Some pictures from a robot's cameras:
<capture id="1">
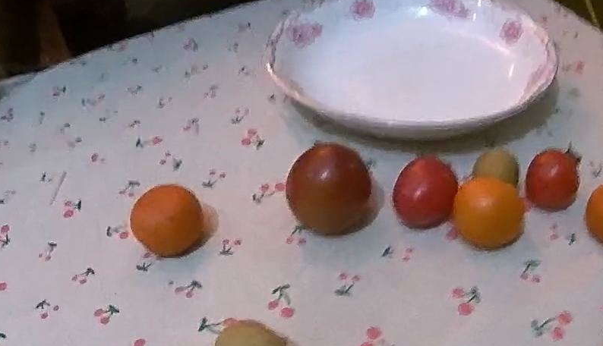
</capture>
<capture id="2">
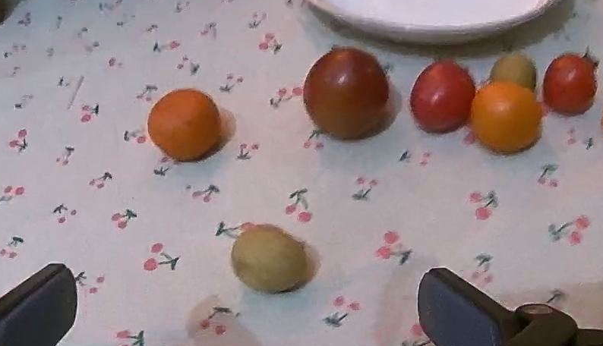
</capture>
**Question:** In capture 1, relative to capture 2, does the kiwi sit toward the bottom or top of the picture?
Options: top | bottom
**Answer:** bottom

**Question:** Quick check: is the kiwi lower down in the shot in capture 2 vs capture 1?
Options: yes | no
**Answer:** no

